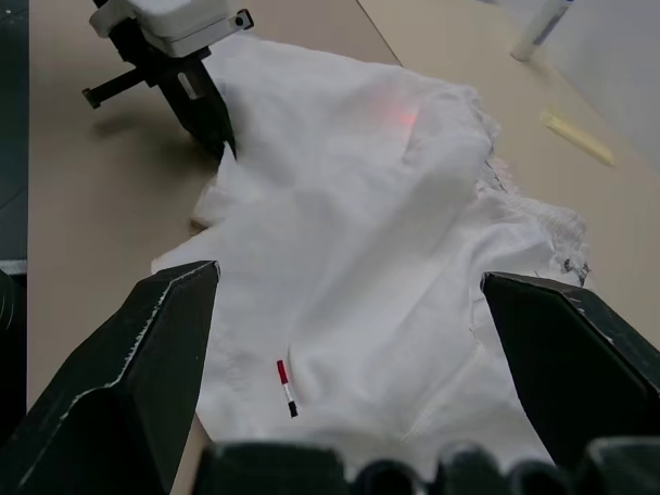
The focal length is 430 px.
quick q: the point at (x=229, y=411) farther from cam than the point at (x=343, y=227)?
Nope
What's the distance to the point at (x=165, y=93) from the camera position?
~28 cm
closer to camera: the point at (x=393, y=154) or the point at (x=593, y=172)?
The point at (x=393, y=154)
